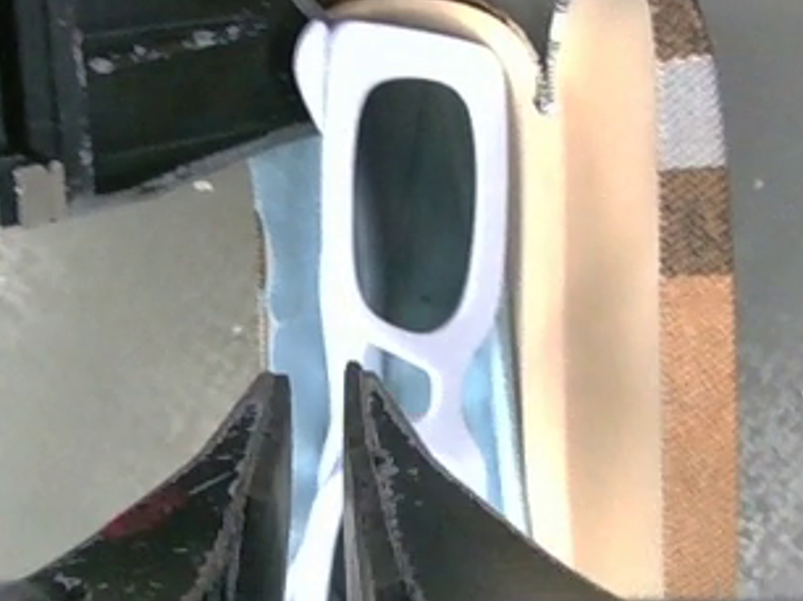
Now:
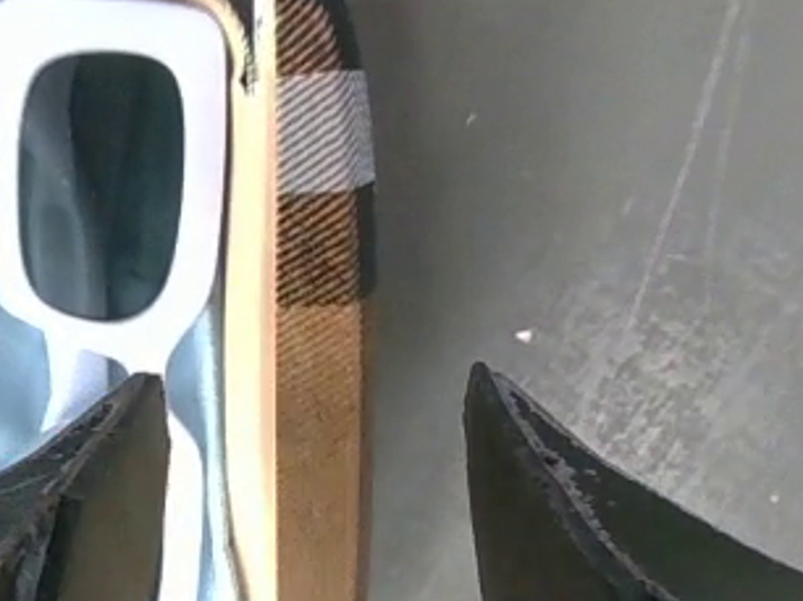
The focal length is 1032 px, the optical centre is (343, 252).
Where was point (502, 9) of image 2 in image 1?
[789, 79]
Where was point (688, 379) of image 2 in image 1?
out of view
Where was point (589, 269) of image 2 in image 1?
out of view
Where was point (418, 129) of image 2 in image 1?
hidden
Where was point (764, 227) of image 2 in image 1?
out of view
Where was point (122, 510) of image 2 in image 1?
on the gripper
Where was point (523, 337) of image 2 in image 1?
out of view
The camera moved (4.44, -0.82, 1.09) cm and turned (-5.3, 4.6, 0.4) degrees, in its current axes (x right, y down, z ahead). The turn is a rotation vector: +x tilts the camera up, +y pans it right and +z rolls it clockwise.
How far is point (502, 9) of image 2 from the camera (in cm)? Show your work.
Match in image 1: (789, 79)
Lens distortion: small
Without the rotation = (789, 79) rotated by (5.3, -4.6, -0.4) degrees = (700, -17)
Disparity in x = 700 - 502 = 198 px
Pixels from centre = 700 - 343 = 357 px
Depth = (focal length · move right - pixels from centre · move ahead) / disparity = (1032 · 4.44 - 357 · 1.09) / 198 = (4582.08 - 389.13) / 198 = 4192.95 / 198 = 21.2 cm
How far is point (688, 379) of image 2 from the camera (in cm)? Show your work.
Match in image 1: out of view, so can't triangulate
Depth ≈ 21.8 cm
